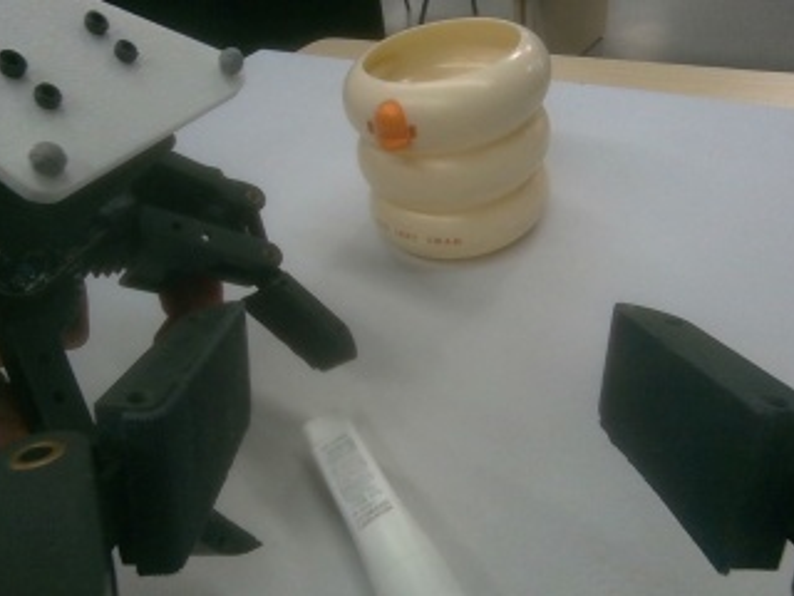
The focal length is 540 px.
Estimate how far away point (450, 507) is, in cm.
20.2
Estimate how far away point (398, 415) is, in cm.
23.6
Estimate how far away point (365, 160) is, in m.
0.28
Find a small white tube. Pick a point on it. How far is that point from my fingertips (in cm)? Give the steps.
Where the fingertips would meet: at (418, 329), depth ≈ 11.2 cm
Small white tube: at (408, 569), depth ≈ 16.6 cm
Forward = object depth - fingertip depth = 16.6 - 11.2 = 5.4 cm
Right of the fingertips ≈ 0.1 cm
Down from the fingertips ≈ 7.8 cm
Distance = √(forward² + right² + down²) = √(5.4² + 0.1² + 7.8²) = 9.5 cm
